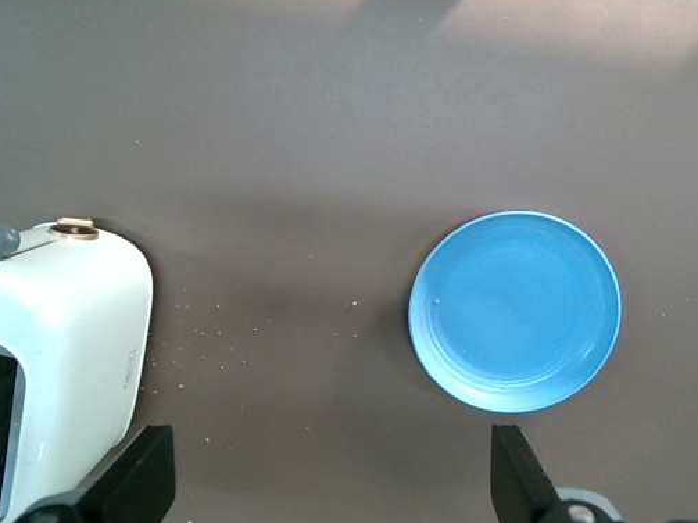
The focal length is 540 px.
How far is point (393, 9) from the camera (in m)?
0.485
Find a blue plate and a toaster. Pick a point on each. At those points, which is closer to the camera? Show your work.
Blue plate: pixel (516, 304), depth ~ 52.2 cm
Toaster: pixel (45, 314), depth ~ 37.0 cm
Compare the depths: 37.0 < 52.2
Closer: toaster
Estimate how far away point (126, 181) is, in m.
0.514
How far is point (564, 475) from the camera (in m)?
0.559
